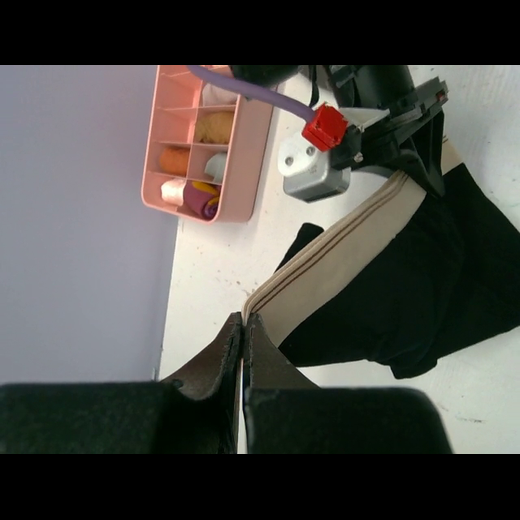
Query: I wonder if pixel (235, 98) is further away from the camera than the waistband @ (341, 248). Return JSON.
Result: {"value": true}
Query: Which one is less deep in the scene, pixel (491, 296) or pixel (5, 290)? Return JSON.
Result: {"value": "pixel (491, 296)"}
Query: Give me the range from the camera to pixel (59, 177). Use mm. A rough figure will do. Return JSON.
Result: {"value_mm": 523}
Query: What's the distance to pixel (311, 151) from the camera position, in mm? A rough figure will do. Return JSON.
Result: {"value_mm": 201}
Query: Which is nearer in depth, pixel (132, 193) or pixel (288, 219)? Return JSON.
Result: {"value": "pixel (288, 219)"}
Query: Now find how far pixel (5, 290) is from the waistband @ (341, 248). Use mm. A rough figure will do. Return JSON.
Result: {"value_mm": 566}
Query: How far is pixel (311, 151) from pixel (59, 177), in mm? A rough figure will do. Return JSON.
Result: {"value_mm": 499}
